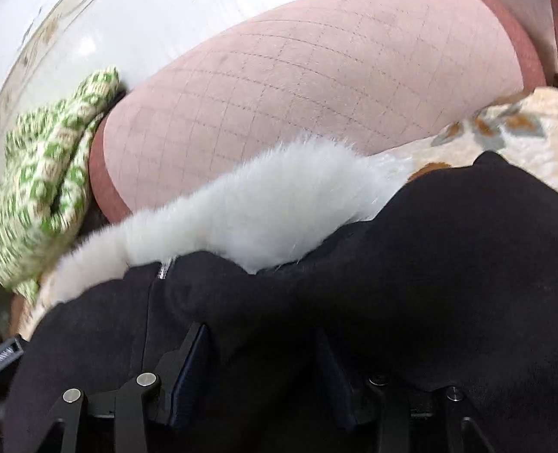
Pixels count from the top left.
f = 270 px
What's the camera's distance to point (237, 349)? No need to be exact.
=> about 0.11 metres
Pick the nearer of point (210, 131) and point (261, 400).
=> point (261, 400)
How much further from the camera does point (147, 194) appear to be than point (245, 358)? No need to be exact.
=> about 0.24 metres
